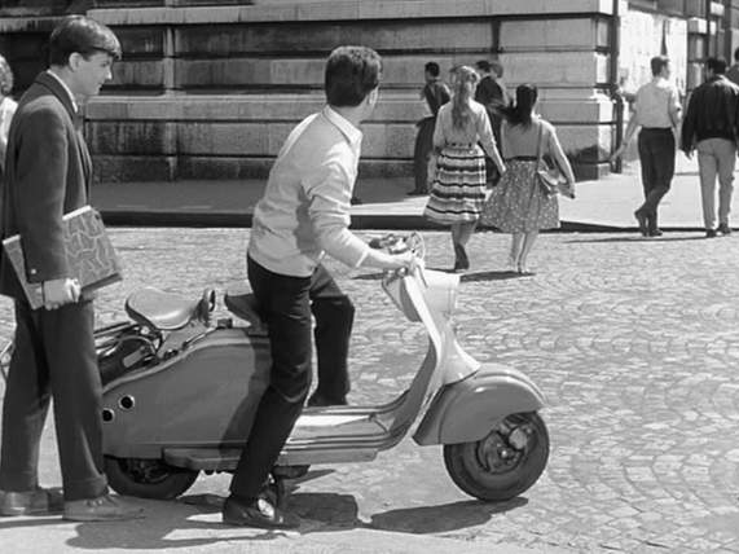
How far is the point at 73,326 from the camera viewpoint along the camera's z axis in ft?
16.4

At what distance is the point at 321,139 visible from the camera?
5.00 metres

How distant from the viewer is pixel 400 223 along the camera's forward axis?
1644cm

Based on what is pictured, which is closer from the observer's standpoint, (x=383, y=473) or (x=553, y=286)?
(x=383, y=473)

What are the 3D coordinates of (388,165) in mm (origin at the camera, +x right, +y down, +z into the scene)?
(257, -1483, 20817)

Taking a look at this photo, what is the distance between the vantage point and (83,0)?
23017 mm

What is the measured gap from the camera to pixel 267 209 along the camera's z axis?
5.13 m

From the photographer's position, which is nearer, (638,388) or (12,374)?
(12,374)

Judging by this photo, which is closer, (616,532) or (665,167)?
(616,532)

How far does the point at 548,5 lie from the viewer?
19.9m

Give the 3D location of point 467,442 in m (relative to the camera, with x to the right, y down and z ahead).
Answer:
(0.34, 0.57, 5.45)

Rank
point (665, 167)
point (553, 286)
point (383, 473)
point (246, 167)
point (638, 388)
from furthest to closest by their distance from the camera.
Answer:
point (246, 167)
point (665, 167)
point (553, 286)
point (638, 388)
point (383, 473)

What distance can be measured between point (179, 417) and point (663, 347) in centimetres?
398

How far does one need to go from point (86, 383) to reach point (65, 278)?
1.21 feet

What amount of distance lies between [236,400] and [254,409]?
69 mm

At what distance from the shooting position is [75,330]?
499 centimetres

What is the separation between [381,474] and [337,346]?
0.66 meters

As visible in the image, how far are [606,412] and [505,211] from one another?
535 cm

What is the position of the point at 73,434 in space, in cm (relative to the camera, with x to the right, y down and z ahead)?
(-95, 50, 501)

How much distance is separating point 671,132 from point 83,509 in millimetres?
11457

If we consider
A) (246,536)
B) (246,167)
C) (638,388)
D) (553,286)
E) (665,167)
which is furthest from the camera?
(246,167)

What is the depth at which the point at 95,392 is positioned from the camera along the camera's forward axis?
5.05 metres

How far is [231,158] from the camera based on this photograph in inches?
855
